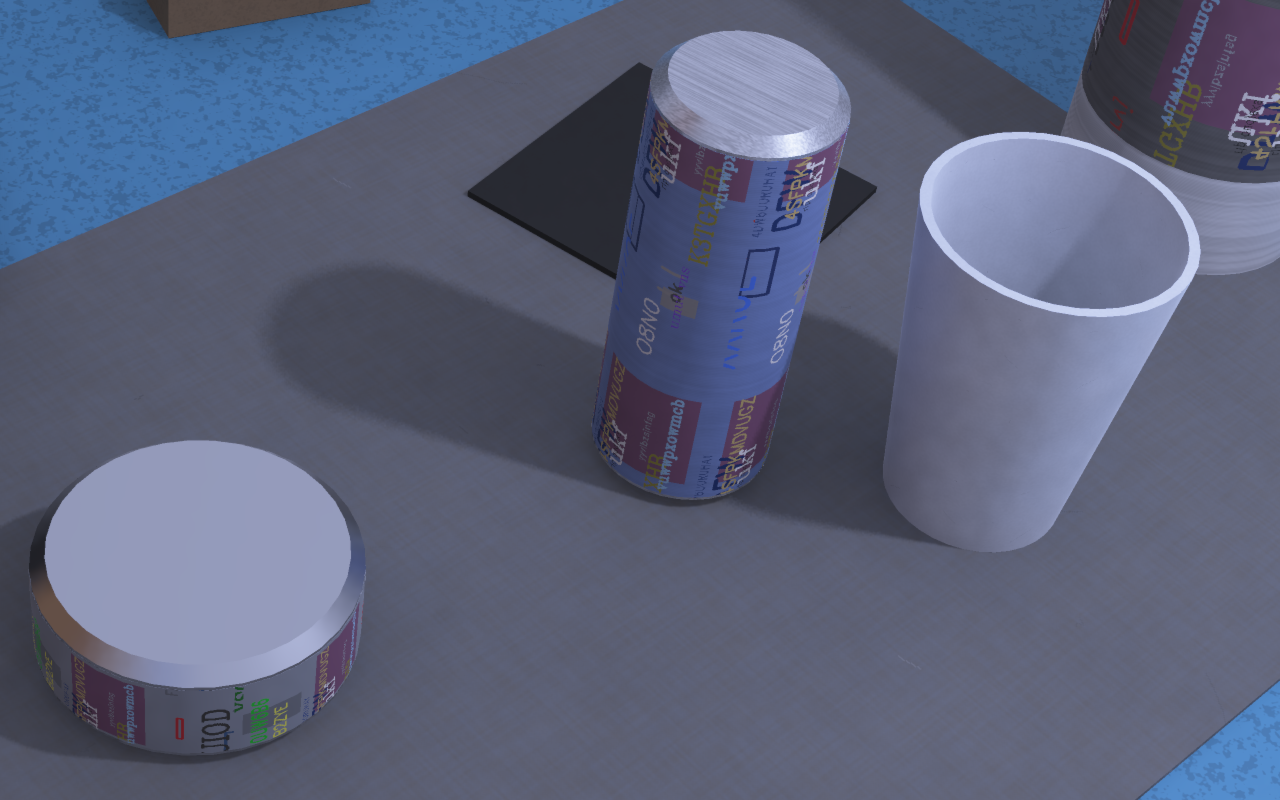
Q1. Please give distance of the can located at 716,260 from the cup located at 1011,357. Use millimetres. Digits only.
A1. 83

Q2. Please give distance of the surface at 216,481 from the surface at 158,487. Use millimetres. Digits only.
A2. 15

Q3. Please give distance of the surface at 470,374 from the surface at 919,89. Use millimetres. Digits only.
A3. 231

